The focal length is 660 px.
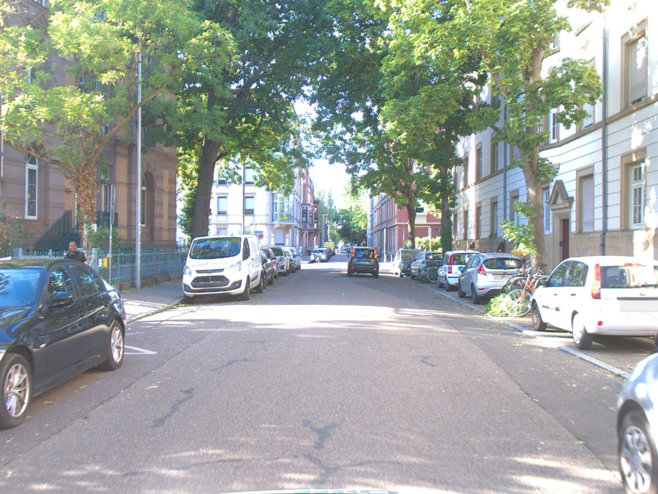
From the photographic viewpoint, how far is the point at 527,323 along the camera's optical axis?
47.7 feet

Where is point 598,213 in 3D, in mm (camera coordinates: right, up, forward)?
(8146, 985, 20313)

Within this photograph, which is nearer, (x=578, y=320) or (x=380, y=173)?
(x=578, y=320)

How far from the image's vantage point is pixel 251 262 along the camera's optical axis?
2069cm

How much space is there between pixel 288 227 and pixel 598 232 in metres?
57.3

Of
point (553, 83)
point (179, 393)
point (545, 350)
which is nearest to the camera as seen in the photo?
point (179, 393)

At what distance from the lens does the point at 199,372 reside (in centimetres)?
812

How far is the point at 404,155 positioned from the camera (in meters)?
42.2

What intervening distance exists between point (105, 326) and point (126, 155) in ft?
98.7

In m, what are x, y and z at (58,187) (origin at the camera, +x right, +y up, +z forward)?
(-12.12, 2.54, 29.44)

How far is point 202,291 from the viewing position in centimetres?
1933

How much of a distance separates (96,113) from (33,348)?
50.1 ft

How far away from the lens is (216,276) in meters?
19.4

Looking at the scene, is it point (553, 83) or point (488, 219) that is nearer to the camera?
point (553, 83)

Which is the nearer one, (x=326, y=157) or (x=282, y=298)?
(x=282, y=298)

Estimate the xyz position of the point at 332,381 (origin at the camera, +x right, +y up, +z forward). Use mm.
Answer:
(35, -1449, 7527)

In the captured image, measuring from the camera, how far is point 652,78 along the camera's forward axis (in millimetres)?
16829

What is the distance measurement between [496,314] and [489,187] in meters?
19.8

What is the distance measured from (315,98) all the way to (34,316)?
2500 cm

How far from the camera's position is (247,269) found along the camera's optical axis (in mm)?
20009

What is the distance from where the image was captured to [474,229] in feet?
128

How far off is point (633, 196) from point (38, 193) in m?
23.5

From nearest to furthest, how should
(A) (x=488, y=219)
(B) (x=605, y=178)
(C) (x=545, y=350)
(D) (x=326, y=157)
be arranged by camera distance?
(C) (x=545, y=350) < (B) (x=605, y=178) < (A) (x=488, y=219) < (D) (x=326, y=157)
